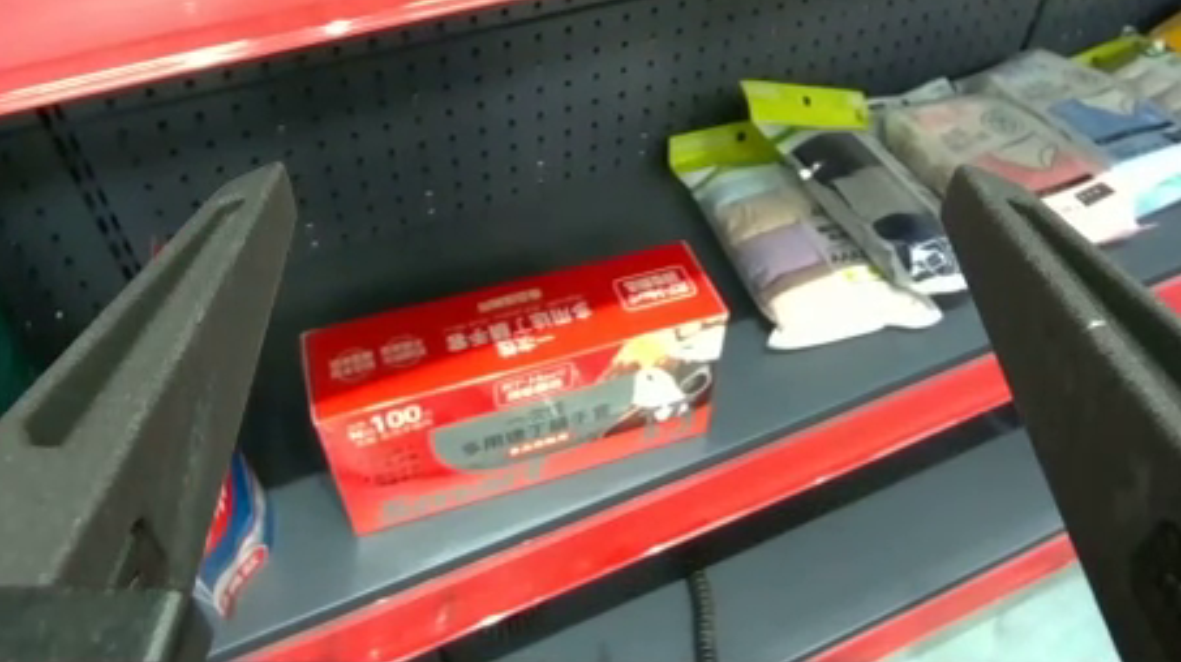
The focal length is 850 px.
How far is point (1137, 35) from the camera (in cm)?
88.3
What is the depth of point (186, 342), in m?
0.092
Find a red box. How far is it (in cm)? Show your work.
Position in the image: (494, 387)
Opposite edges: (320, 436), (720, 336)
Span in the image = √((720 − 320)² + (436 − 336)²) = 412 px
Physical span ≈ 23.5 cm
Depth = focal length × physical span ÷ span in the image = 850 × 23.5 ÷ 412 = 48.5 cm
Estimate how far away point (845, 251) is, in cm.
65.1
